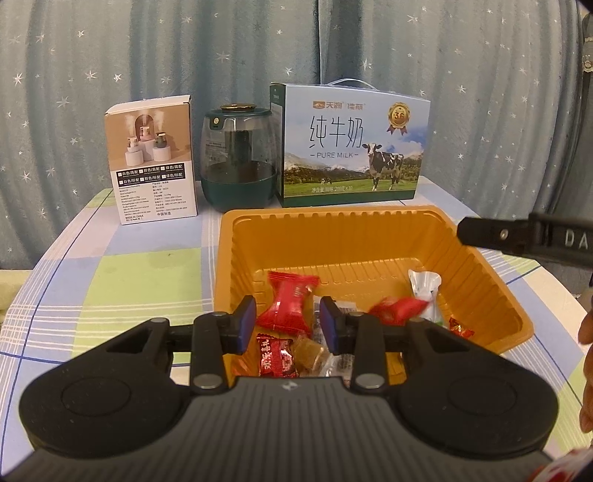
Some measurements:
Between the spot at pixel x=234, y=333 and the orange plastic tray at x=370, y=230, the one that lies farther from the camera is the orange plastic tray at x=370, y=230.
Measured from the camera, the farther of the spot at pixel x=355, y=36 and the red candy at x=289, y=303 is the spot at pixel x=355, y=36.
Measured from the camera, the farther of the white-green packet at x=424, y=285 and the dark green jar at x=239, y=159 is the dark green jar.
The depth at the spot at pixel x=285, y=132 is 39.8 cm.
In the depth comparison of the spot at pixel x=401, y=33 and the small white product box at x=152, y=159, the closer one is the small white product box at x=152, y=159.
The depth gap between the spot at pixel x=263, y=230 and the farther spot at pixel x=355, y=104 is 9.8 cm.
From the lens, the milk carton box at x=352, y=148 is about 43.5 cm away.
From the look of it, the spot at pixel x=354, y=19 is 47.3 cm from the camera.
